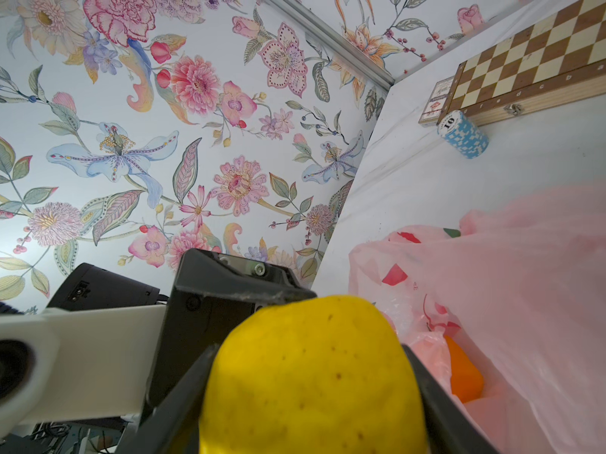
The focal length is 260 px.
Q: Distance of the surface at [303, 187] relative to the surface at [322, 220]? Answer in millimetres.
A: Around 112 millimetres.
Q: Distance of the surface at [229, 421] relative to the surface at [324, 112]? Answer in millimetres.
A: Around 777 millimetres.
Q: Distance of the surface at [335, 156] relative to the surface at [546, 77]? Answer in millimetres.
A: Around 514 millimetres.
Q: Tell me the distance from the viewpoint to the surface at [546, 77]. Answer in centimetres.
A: The surface at [546, 77] sits about 30.2 centimetres away.
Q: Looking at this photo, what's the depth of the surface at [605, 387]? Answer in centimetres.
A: Estimated at 20.7 centimetres.
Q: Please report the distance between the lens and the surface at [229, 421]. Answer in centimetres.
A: That's 6.8 centimetres.
